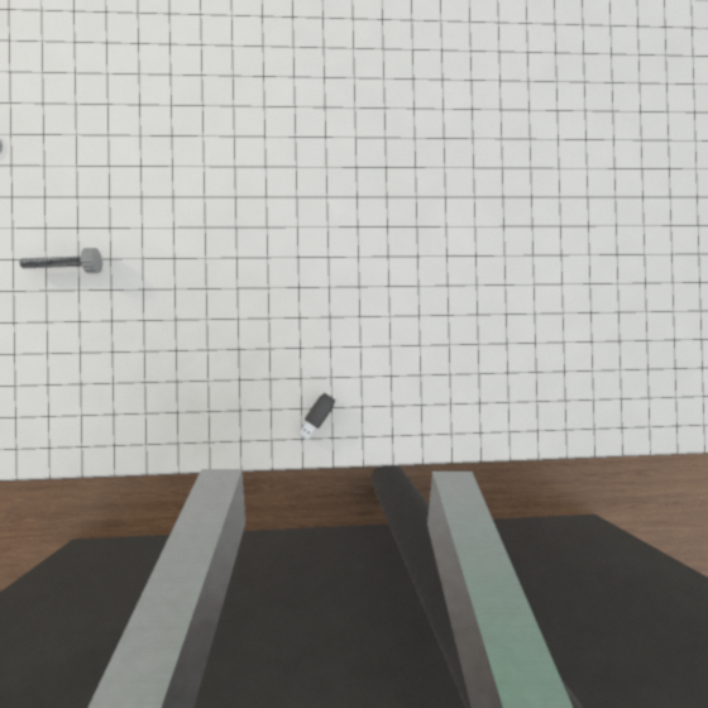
[request] Compute the depth of the plug at [317, 415] in camera coordinates.
Options: 38 cm | 58 cm | 90 cm | 24 cm
[reply] 38 cm
[request] Compute the depth of the bolt at [86, 262] in camera coordinates.
Options: 64 cm | 114 cm | 36 cm
[reply] 36 cm
[request] Compute the depth of pixel [594, 250] in camera coordinates.
Options: 166 cm | 20 cm | 82 cm | 40 cm
[reply] 40 cm
[request] Compute the depth of pixel [517, 554] in camera coordinates.
Options: 105 cm | 49 cm
[reply] 105 cm
[request] Compute the depth of pixel [295, 62] in camera coordinates.
Options: 39 cm | 56 cm | 27 cm
[reply] 39 cm
[request] Compute the depth of pixel [309, 186] in camera coordinates.
Options: 39 cm | 80 cm
[reply] 39 cm
[request] Report the depth value at pixel [281, 534].
Options: 207 cm | 121 cm
[reply] 121 cm
[request] how far is it the plug at [317, 415] to the bolt at [86, 262]
Options: 11 cm | 21 cm
[reply] 21 cm
